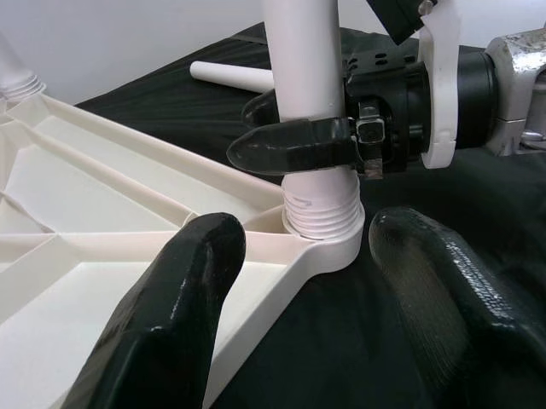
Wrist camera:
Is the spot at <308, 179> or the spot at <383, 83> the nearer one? The spot at <383, 83>
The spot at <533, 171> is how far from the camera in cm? Roughly 27 cm
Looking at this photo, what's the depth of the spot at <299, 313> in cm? Roughly 20 cm
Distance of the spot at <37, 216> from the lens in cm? Roughly 27 cm
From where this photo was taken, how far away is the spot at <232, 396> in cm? Roughly 17 cm
